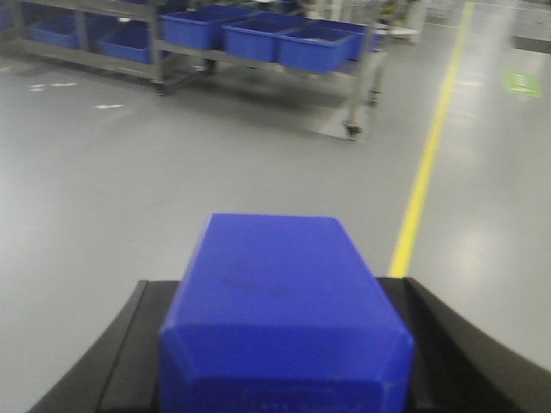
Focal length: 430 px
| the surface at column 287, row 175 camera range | 2.1 m. |
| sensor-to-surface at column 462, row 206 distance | 2.0 m. |
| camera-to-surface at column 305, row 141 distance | 2.5 m. |
